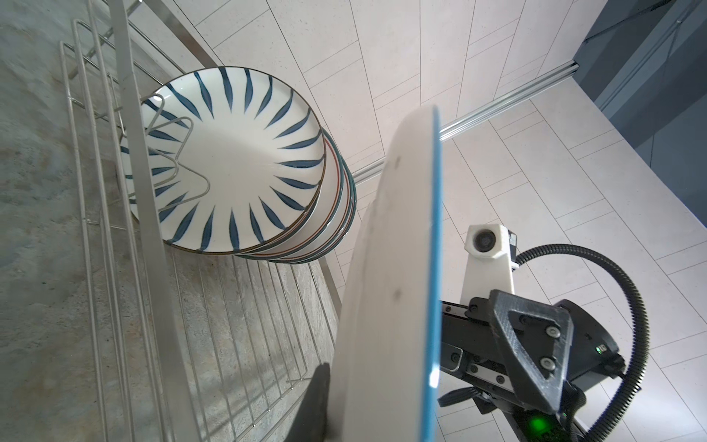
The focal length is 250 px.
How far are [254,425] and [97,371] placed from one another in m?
0.18

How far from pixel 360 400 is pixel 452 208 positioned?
0.81 meters

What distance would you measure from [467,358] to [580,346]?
0.352ft

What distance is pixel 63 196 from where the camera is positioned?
7.90 inches

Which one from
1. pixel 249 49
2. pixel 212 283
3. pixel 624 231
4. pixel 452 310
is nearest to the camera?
pixel 452 310

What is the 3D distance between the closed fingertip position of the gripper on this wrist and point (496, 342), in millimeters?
120

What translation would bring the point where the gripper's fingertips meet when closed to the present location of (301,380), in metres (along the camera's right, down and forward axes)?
(-0.067, 0.178, 0.325)

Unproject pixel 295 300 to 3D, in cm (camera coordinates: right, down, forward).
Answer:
(-9.5, 12.7, 52.0)

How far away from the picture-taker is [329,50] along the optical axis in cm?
50.5

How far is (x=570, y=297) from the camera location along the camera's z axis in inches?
25.44

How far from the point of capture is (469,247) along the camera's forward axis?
25.4 centimetres

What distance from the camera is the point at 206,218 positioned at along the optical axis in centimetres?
24.0

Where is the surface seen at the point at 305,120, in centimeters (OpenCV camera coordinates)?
(-4.1, -12.3, 28.1)

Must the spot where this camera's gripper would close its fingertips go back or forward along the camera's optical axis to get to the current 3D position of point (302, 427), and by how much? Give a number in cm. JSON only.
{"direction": "back", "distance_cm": 3.1}

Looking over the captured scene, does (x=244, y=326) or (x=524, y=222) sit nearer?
(x=244, y=326)

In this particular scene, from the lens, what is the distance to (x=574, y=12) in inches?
24.12

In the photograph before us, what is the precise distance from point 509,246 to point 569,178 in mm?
704

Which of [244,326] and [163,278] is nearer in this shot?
[163,278]

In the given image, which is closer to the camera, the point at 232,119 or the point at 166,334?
the point at 166,334

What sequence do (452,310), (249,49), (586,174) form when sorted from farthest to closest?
1. (586,174)
2. (249,49)
3. (452,310)

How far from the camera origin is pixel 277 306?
0.44 meters

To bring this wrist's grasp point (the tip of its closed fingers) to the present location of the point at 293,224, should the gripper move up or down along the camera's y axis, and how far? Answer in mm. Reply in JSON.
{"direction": "up", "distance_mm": 61}

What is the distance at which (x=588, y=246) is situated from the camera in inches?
25.91

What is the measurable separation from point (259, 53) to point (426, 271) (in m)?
0.55

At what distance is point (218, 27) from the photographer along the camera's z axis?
16.31 inches

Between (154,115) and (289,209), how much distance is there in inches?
6.69

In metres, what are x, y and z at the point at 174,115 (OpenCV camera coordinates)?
(-0.179, -0.121, 0.264)
